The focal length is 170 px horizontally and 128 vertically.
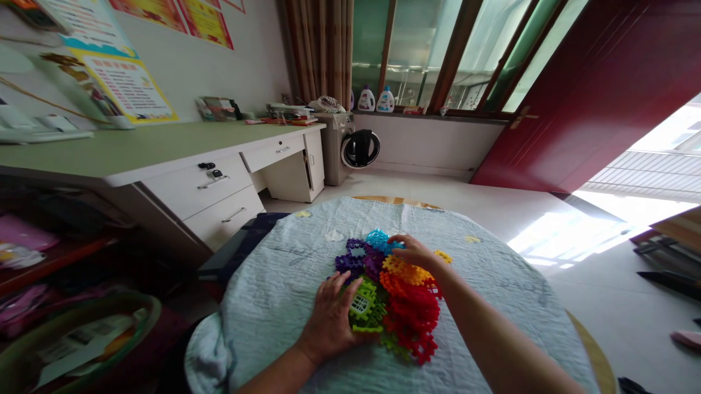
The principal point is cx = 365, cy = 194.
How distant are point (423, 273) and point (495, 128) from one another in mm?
2323

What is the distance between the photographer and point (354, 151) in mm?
1761

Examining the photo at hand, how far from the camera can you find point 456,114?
1844 mm

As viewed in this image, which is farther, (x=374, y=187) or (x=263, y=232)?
(x=374, y=187)

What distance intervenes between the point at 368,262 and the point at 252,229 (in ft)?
1.363

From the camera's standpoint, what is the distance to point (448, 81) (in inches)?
64.59

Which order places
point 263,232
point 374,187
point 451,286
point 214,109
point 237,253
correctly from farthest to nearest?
point 374,187, point 214,109, point 263,232, point 237,253, point 451,286

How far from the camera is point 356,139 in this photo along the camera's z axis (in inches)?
62.86

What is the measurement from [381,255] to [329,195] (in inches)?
51.02

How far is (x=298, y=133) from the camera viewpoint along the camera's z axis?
97.8 cm

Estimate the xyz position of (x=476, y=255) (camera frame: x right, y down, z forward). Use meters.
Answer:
(0.345, 0.252, 0.528)

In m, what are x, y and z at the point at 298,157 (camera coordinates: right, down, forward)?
(-0.455, -0.336, 1.160)

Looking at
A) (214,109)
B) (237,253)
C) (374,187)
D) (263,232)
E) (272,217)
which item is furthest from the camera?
(374,187)

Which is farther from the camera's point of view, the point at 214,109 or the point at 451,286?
the point at 214,109

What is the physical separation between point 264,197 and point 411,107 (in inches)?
76.64

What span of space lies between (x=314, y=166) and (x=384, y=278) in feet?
3.697

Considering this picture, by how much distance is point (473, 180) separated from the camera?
7.072 feet

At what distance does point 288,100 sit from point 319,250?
79.18 inches

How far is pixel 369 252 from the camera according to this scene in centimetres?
47.6

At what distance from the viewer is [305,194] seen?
1.437 m

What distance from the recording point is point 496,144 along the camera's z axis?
71.35 inches

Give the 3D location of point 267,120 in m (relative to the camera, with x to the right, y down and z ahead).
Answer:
(-0.625, -0.633, 1.090)

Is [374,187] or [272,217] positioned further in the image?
[374,187]
